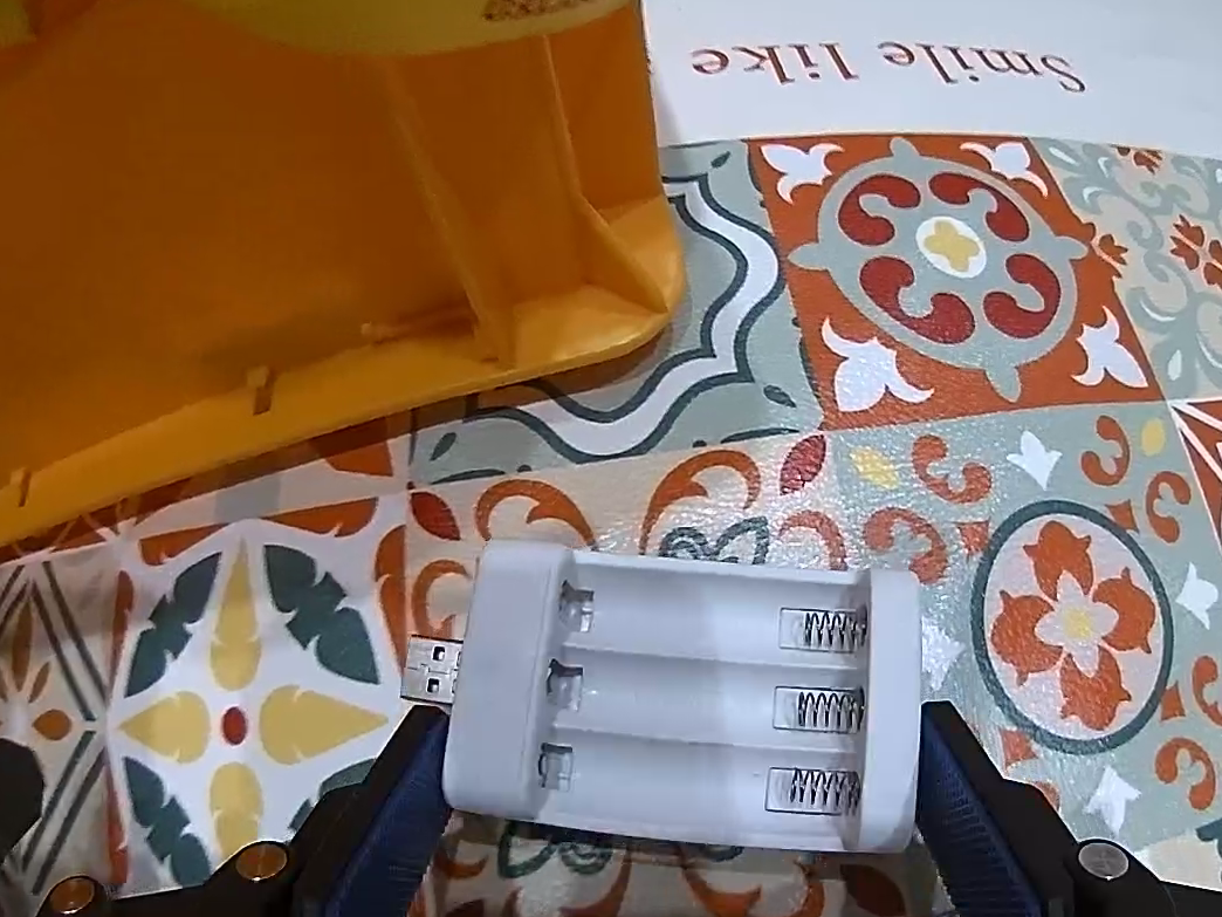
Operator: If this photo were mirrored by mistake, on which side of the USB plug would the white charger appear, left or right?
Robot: left
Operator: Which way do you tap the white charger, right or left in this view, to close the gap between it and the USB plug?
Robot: left
